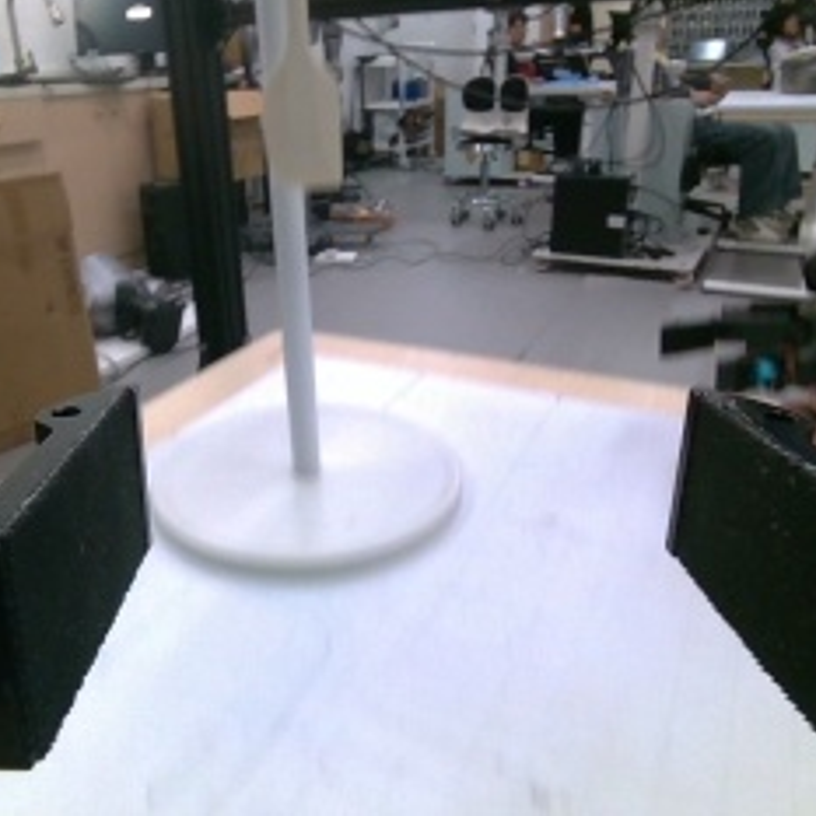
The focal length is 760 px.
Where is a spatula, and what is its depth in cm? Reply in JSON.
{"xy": [302, 99], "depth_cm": 41.1}
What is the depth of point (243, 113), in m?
3.27
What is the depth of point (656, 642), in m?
0.38
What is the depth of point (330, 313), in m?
2.97
